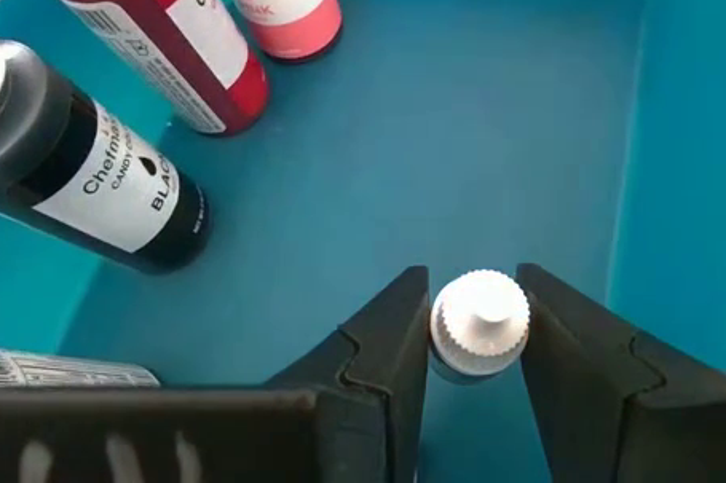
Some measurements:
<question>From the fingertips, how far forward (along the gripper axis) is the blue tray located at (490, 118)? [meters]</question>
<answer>0.089 m along the approach axis.</answer>
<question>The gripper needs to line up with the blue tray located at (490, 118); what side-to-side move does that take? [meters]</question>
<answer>Around 0.011 m right.</answer>
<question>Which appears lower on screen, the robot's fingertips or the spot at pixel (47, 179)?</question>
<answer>The robot's fingertips are lower in the 2D image.</answer>
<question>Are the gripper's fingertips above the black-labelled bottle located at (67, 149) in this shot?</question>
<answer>No.</answer>
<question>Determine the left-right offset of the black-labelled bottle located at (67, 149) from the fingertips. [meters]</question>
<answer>0.092 m left.</answer>
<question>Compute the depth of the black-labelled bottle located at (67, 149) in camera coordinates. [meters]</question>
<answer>0.116 m, roughly.</answer>
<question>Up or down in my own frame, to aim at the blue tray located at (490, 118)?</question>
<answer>Up, toward the blue tray located at (490, 118).</answer>
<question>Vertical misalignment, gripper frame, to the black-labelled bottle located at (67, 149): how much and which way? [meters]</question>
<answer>Go 0.027 m up.</answer>
